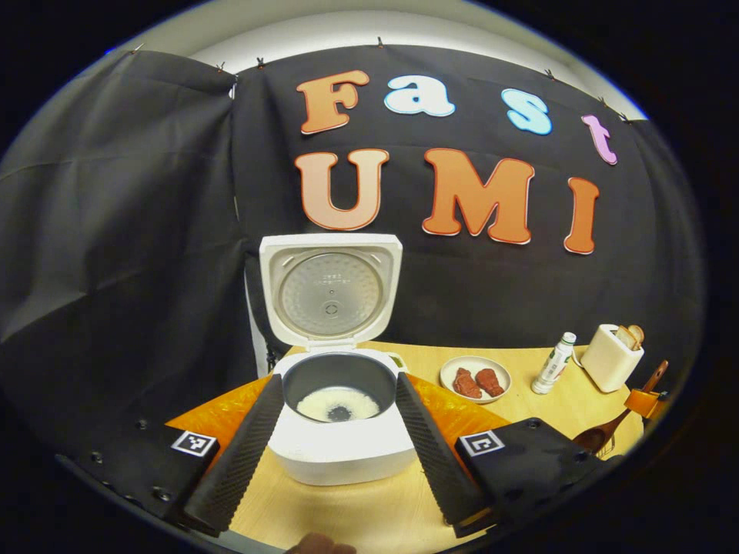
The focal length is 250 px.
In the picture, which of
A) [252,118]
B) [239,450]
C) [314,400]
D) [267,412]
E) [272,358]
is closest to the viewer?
[239,450]

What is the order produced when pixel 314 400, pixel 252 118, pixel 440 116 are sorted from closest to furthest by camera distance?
pixel 314 400 < pixel 440 116 < pixel 252 118

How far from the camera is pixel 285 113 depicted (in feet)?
2.37

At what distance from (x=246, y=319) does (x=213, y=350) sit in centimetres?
25.5

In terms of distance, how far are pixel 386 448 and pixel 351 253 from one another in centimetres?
33.2

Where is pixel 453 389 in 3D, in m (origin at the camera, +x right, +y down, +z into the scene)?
(0.219, 0.316, 0.535)

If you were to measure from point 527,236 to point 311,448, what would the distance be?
788 mm

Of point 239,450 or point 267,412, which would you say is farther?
point 267,412

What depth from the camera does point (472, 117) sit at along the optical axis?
1.929ft

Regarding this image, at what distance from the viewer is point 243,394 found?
104 millimetres

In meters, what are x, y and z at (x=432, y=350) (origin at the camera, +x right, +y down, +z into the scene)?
(0.208, 0.266, 0.749)

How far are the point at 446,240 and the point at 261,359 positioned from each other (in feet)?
3.48

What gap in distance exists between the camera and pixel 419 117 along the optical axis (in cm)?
63.2

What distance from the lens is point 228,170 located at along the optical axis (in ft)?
2.58

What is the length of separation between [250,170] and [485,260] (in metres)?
0.93

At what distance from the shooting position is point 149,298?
1.621ft

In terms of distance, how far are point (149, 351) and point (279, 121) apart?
1.04 meters

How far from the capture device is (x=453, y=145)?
0.64m

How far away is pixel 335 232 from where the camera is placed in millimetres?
821

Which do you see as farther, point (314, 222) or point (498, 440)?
point (314, 222)

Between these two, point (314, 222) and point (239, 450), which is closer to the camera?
point (239, 450)

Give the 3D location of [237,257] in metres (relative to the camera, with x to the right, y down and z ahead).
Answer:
(-0.545, -0.096, 0.915)

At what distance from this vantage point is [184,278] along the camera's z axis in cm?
63.8
